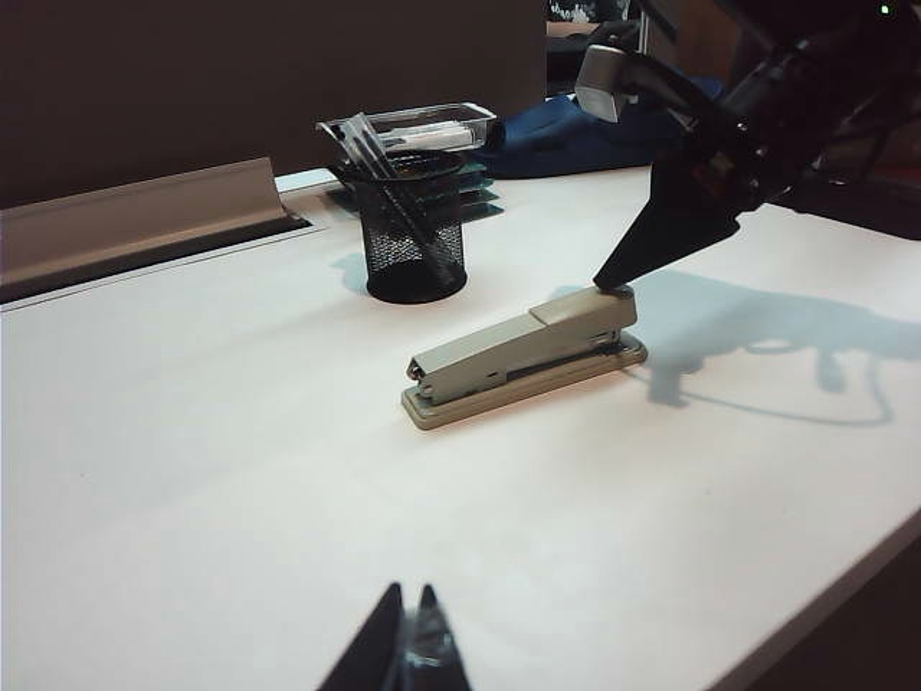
Prompt: Does the stapler located at 570,339 sit on the left-hand side of the gripper in this picture?
Response: No.

Prompt: What distance along the pointing axis separates the jaws from the stapler located at 570,339? No need to be exact.
Response: About 286 millimetres.

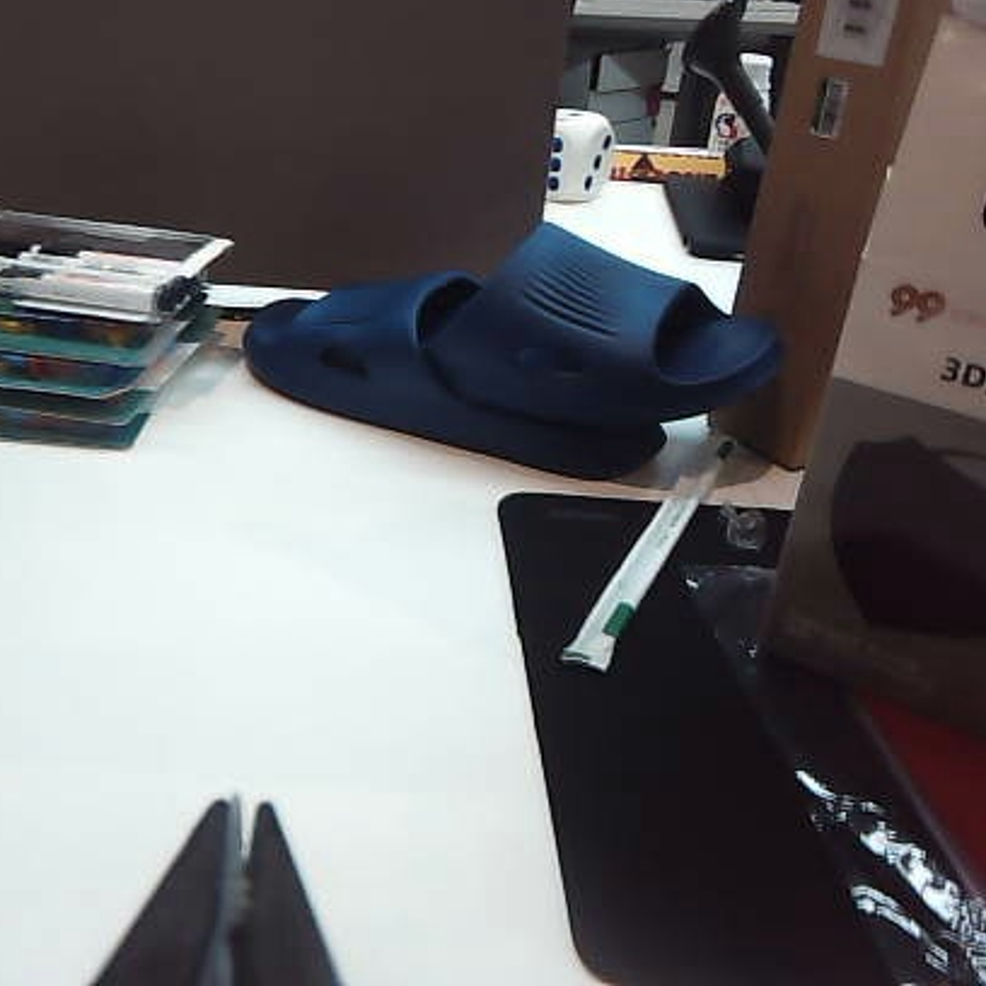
Prompt: Does the mask box located at 941,581 sit on the left-hand side of the gripper in this picture?
Response: No.

Prompt: What distance along the pointing axis separates the jaws from the mask box located at 941,581? No need to be exact.
Response: About 250 millimetres.

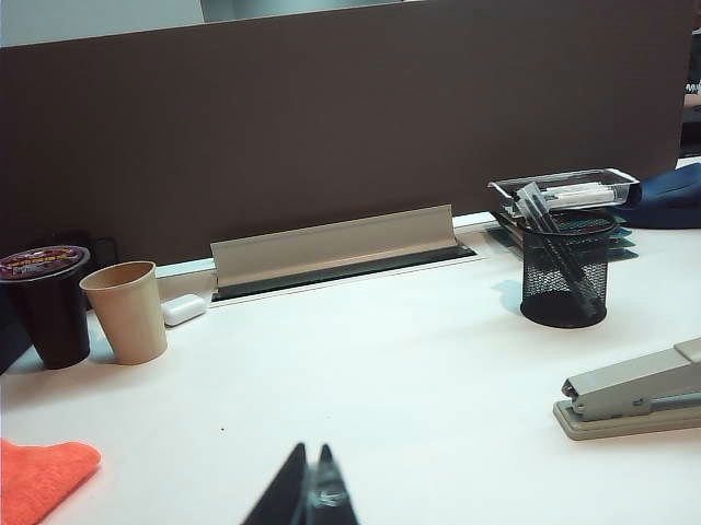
Prompt: Does the stapler located at 643,394 sit on the left-hand side of the gripper in this picture?
Response: No.

Prompt: What distance along the pointing axis separates the jaws from the stapler located at 643,394? No need to be exact.
Response: About 197 millimetres.

